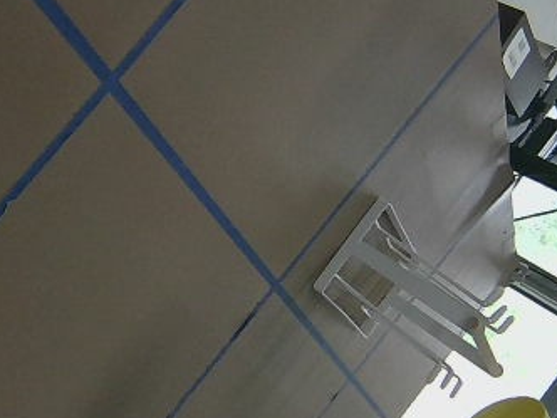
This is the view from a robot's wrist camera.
(1) What's the depth of the surface at (265, 57) in this frame? In cm, please. No need to be exact. Answer in a sentence.
Solution: The range from the camera to the surface at (265, 57) is 62 centimeters.
(2) What's the depth of the surface at (15, 386) in this frame? In cm, please. No need to be exact. Answer in a sentence.
Solution: The range from the camera to the surface at (15, 386) is 59 centimeters.
(3) What's the depth of the surface at (240, 385) in this frame? In cm, please. No need to be exact. Answer in a sentence.
Solution: The range from the camera to the surface at (240, 385) is 91 centimeters.
